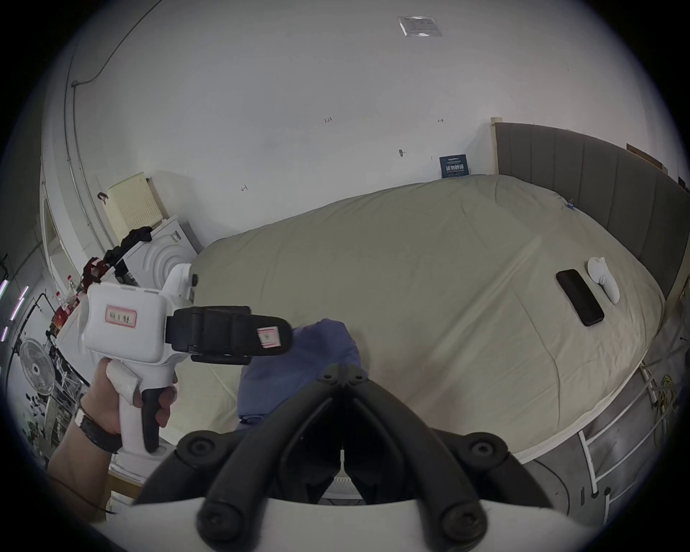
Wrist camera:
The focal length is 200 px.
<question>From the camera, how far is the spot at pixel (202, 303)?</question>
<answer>The spot at pixel (202, 303) sits about 0.628 metres away.</answer>
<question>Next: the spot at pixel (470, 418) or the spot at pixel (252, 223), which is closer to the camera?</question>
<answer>The spot at pixel (470, 418), it seems.</answer>
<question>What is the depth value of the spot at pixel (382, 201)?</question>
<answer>It's about 0.877 metres away.</answer>
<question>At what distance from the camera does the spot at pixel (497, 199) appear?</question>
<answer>I'd estimate 0.599 metres.</answer>
